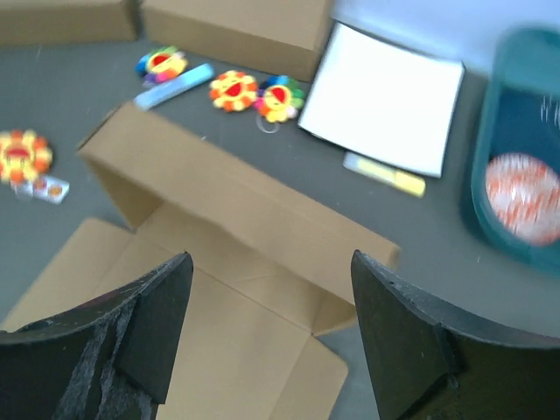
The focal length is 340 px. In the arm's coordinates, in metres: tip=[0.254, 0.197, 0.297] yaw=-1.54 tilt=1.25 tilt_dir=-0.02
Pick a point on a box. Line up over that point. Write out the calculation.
Box: at (273, 37)
Going straight down, the gripper lands at: (242, 315)
Gap right in the image ≈ 0.026 m
Gap up in the image ≈ 0.365 m
Image right, in the arm's axes = (cos(yaw), sin(yaw)) = (cos(-1.54), sin(-1.54)) = (0.031, -1.000)
Image up, in the arm's axes = (-sin(yaw), cos(yaw)) = (1.000, 0.031)
Move = gap right × image right + gap up × image up = 0.026 × (0.031, -1.000) + 0.365 × (1.000, 0.031) = (0.366, -0.015) m
New position = tip + move = (0.254, 0.197) + (0.366, -0.015) = (0.620, 0.182) m
Length of the move = √(0.366² + (-0.015)²) = 0.366 m
Already lined up (within 0.02 m)? 0.366 ≥ 0.02, so no
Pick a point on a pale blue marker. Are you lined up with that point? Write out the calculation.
Pale blue marker: at (166, 91)
Going straight down, the gripper lands at: (242, 315)
Gap right in the image ≈ -0.120 m
Gap up in the image ≈ 0.302 m
Image right, in the arm's axes = (cos(yaw), sin(yaw)) = (cos(-1.54), sin(-1.54)) = (0.031, -1.000)
Image up, in the arm's axes = (-sin(yaw), cos(yaw)) = (1.000, 0.031)
Move = gap right × image right + gap up × image up = -0.120 × (0.031, -1.000) + 0.302 × (1.000, 0.031) = (0.298, 0.129) m
New position = tip + move = (0.254, 0.197) + (0.298, 0.129) = (0.552, 0.326) m
Length of the move = √(0.298² + 0.129²) = 0.325 m
Lined up (within 0.02 m)? 0.325 ≥ 0.02, so no
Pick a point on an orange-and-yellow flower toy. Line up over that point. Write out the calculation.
Orange-and-yellow flower toy: at (26, 155)
Going straight down, the gripper lands at: (242, 315)
Gap right in the image ≈ -0.280 m
Gap up in the image ≈ 0.190 m
Image right, in the arm's axes = (cos(yaw), sin(yaw)) = (cos(-1.54), sin(-1.54)) = (0.031, -1.000)
Image up, in the arm's axes = (-sin(yaw), cos(yaw)) = (1.000, 0.031)
Move = gap right × image right + gap up × image up = -0.280 × (0.031, -1.000) + 0.190 × (1.000, 0.031) = (0.181, 0.286) m
New position = tip + move = (0.254, 0.197) + (0.181, 0.286) = (0.435, 0.483) m
Length of the move = √(0.181² + 0.286²) = 0.338 m
Already lined up (within 0.02 m)? 0.338 ≥ 0.02, so no
